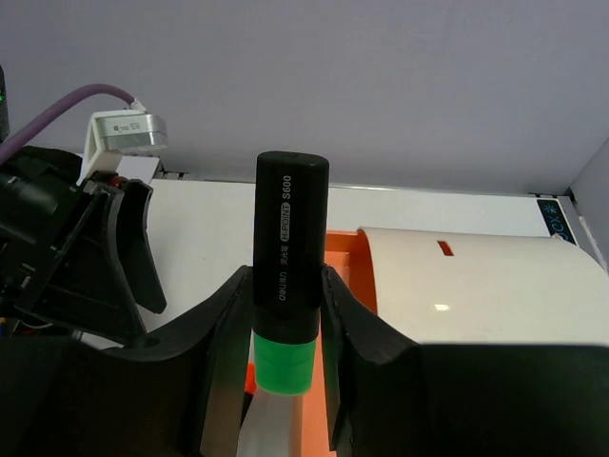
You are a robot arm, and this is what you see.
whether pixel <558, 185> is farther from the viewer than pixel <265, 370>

Yep.

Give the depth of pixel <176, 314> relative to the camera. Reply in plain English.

I'd estimate 49.8 cm.

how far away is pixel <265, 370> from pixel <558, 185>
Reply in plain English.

Close to 71.1 cm.

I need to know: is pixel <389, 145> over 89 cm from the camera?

Nope.

